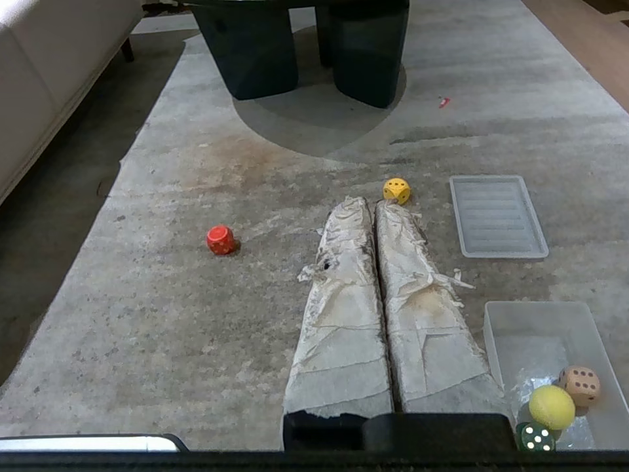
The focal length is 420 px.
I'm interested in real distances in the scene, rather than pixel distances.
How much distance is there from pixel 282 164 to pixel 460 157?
503mm

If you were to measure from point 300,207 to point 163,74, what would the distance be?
3.340 feet

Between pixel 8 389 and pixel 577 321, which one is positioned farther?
pixel 8 389

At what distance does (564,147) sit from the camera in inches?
45.29

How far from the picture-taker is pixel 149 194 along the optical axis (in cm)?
119.9

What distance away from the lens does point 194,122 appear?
4.718 ft

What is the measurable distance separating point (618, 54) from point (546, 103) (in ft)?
1.620

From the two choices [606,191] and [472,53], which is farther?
[472,53]

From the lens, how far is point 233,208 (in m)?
1.121

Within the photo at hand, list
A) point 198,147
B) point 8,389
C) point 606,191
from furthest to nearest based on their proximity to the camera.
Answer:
point 198,147 → point 606,191 → point 8,389

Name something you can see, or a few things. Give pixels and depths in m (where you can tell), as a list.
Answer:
- dark green die (533, 437): 0.614 m
- yellow die (396, 191): 1.023 m
- red die (221, 240): 0.979 m
- clear box (503, 328)
- tennis ball (551, 406): 0.638 m
- tan die (578, 384): 0.659 m

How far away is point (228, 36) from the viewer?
132.5 cm

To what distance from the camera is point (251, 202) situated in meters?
1.126

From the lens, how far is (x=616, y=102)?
4.190 ft

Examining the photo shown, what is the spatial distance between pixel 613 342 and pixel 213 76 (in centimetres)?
154.3

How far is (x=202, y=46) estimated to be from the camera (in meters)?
1.884

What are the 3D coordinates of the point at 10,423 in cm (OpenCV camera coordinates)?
(-55.1, 34.0, 79.1)

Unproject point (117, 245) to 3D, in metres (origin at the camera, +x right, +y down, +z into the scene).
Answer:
(-0.488, 0.025, 1.076)
